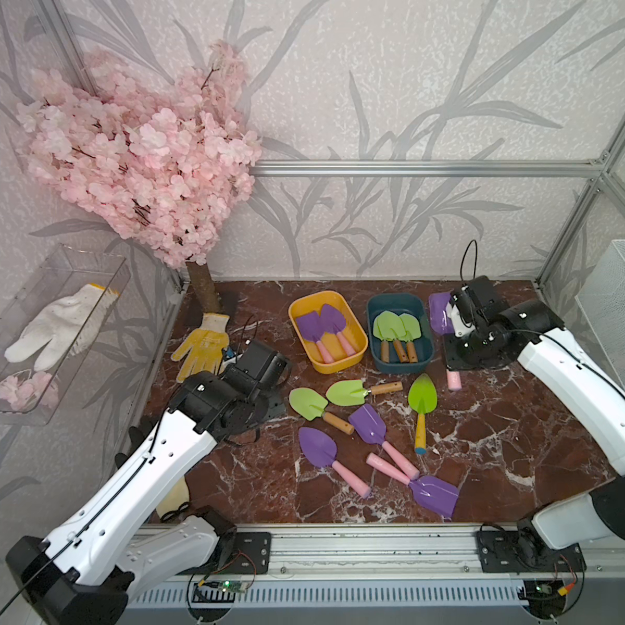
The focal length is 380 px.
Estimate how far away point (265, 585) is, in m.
0.717
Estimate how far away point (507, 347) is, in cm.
54.7
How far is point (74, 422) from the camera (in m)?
0.816
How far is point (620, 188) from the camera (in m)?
0.915
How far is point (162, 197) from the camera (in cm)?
76.0
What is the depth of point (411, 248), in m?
1.194
